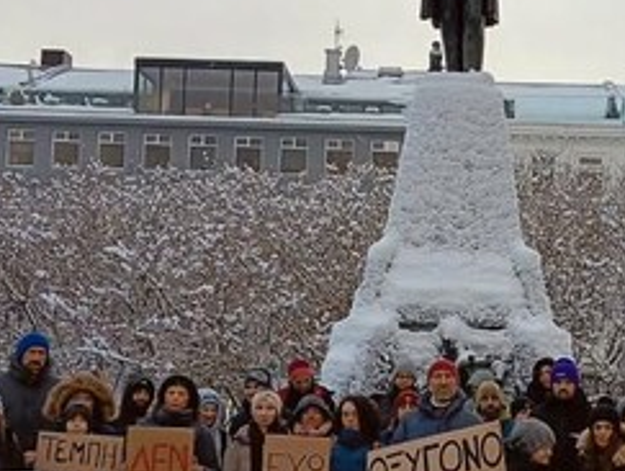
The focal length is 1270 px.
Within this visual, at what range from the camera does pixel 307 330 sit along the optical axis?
29089 mm

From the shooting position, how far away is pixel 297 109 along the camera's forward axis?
58056mm

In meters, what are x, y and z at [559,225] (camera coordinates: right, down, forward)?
(6.12, -0.26, 31.14)

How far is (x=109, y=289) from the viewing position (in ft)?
98.8

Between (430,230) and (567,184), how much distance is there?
76.6 ft

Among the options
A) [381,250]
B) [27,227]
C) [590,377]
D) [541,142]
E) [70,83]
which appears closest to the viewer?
[381,250]

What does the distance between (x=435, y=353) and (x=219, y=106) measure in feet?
155

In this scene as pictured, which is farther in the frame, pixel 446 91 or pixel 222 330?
pixel 222 330

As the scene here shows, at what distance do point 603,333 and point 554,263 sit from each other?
212 cm

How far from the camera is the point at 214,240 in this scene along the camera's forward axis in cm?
3110

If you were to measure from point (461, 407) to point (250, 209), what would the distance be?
2565cm

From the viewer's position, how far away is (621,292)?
29.5 metres

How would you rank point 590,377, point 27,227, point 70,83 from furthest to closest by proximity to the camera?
point 70,83, point 27,227, point 590,377

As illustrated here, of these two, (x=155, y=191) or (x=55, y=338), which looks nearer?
(x=55, y=338)

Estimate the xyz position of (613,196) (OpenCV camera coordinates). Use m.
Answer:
(8.06, -1.05, 33.52)

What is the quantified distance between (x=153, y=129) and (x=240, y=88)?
4.26 m

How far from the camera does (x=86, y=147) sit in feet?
189

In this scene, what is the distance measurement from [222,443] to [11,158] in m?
49.9

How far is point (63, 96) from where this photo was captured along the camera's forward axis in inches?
2344

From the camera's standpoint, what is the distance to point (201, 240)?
102 ft

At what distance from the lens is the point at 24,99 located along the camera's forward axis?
59.8m

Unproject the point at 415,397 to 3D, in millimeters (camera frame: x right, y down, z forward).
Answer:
(742, 1171, 9110)
